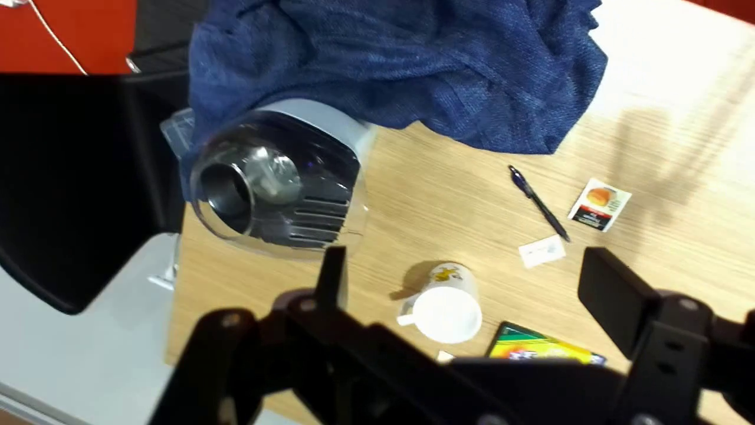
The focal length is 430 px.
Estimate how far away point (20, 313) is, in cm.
99.2
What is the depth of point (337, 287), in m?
0.128
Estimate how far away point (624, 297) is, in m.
0.131
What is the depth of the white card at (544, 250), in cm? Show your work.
True span ≈ 5.9 cm
Edge pixels: (522, 258), (562, 245)
Span in the image = √((562 − 522)² + (258 − 245)²) = 42 px
Distance from the camera = focal length × true span ÷ span in the image = 430 × 5.9 ÷ 42 = 60.4 cm
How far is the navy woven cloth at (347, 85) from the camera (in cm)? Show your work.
True span ≈ 50.7 cm
Edge pixels: (190, 85), (597, 85)
Span in the image = 597 − 190 = 407 px
Distance from the camera = focal length × true span ÷ span in the image = 430 × 50.7 ÷ 407 = 53.6 cm
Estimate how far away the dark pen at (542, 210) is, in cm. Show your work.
True span ≈ 14.1 cm
Edge pixels: (508, 166), (567, 241)
Span in the image = √((567 − 508)² + (241 − 166)²) = 95 px
Distance from the camera = focal length × true span ÷ span in the image = 430 × 14.1 ÷ 95 = 63.8 cm
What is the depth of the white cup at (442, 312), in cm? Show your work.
True span ≈ 11.8 cm
Edge pixels: (431, 338), (463, 266)
Span in the image = √((463 − 431)² + (338 − 266)²) = 79 px
Distance from the camera = focal length × true span ÷ span in the image = 430 × 11.8 ÷ 79 = 64.2 cm
